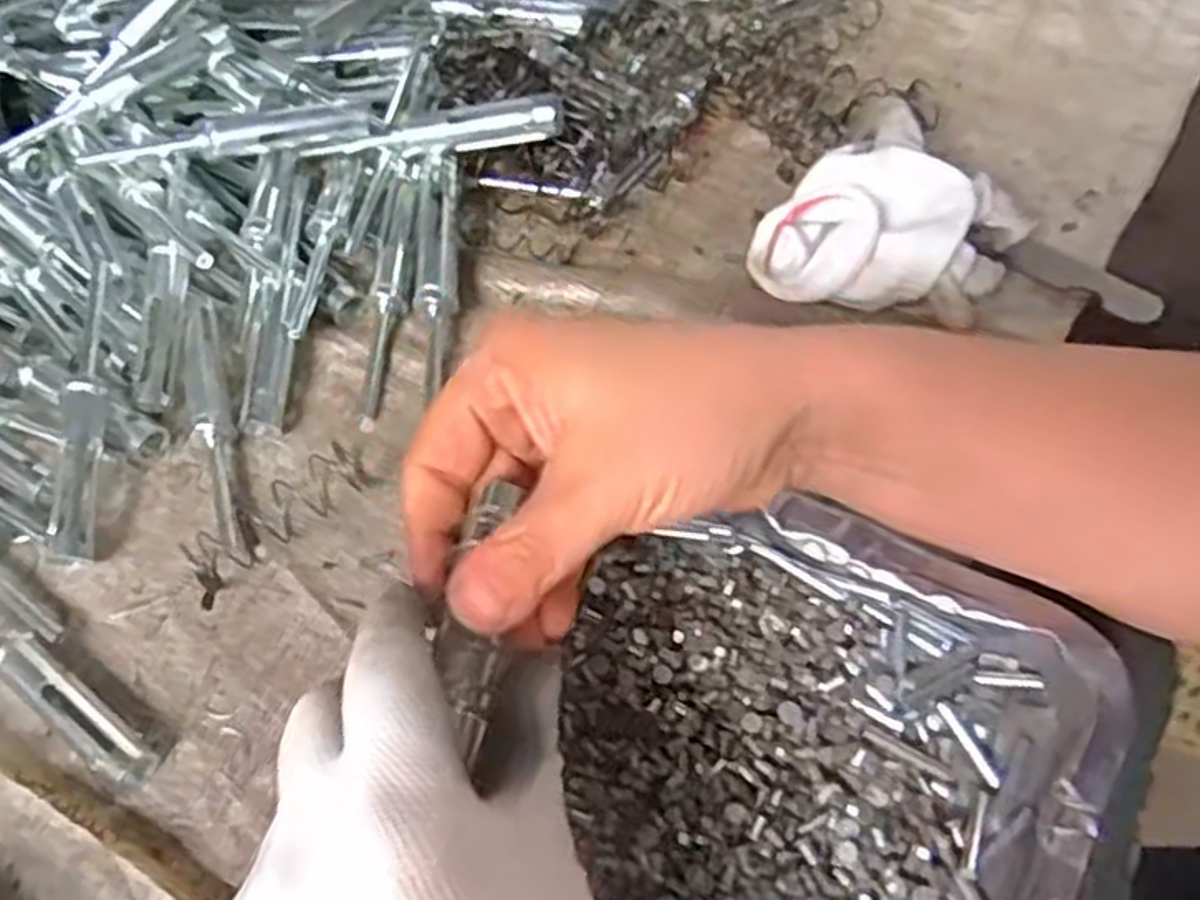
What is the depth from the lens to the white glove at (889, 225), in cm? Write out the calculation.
Opposite edges: (917, 113), (759, 288)
True size across the line of sight: about 9.8 cm
Apparent size = sqrt((917 - 759)^2 + (288 - 113)^2) = 236 px
Focal length: about 990 px
Distance = focal length * true size / apparent size = 990 * 9.8 / 236 = 41.1 cm
